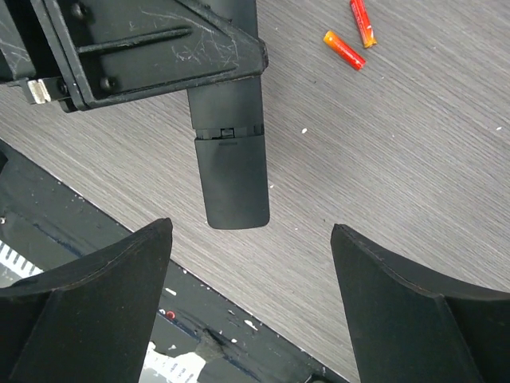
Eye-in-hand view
Operator: Compute the distance from the fingertips to the remote at pixel (231, 179). (in cm) Leave out the unit.
Robot: 3
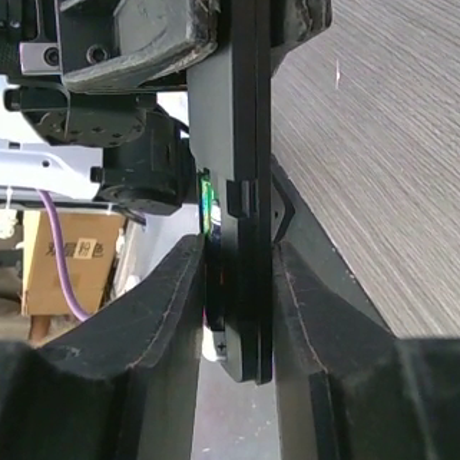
Operator: Compute the distance from the fingertips to the remote at pixel (248, 50). (in cm) Leave out the unit.
Robot: 6
